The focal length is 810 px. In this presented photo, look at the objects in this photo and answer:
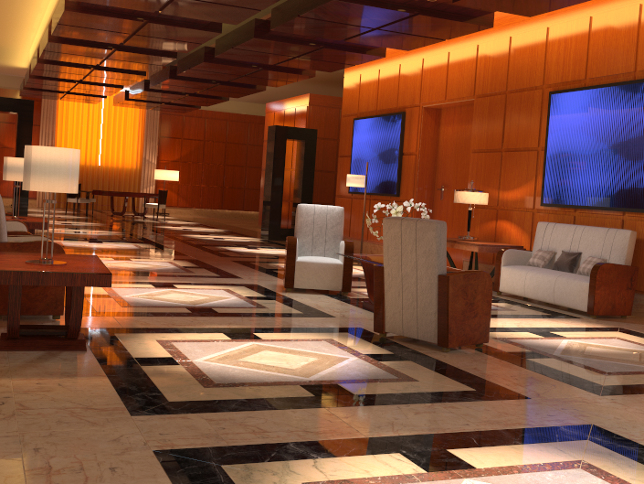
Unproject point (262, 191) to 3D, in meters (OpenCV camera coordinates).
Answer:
(-1.67, -1.41, 22.66)

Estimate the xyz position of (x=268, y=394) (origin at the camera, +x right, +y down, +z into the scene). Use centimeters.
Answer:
(-29, 82, 438)

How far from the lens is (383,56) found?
12550 mm

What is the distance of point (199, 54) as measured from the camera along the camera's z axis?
14.7 m

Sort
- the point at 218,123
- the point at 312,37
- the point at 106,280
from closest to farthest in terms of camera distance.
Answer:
1. the point at 106,280
2. the point at 312,37
3. the point at 218,123

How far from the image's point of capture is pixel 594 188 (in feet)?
30.9

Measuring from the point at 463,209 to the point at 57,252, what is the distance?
786 cm

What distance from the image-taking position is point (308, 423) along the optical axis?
3.90 m

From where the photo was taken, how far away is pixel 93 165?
27161 millimetres

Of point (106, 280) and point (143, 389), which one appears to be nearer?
point (143, 389)

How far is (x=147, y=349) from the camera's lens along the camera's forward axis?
532 centimetres

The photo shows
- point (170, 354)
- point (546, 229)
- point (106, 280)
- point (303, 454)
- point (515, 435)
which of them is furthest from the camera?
point (546, 229)

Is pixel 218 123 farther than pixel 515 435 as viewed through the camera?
Yes

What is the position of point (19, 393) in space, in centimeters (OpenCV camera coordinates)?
(-151, 76, 406)

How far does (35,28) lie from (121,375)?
47.9ft

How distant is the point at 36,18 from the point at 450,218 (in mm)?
9296

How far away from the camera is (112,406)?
3950 mm

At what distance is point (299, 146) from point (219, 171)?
37.2ft

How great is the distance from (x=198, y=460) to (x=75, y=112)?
25.3 metres

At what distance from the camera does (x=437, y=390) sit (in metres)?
4.76

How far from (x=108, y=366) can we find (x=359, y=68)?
11761mm

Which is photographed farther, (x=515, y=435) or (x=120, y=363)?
(x=120, y=363)

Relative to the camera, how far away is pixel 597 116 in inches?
370
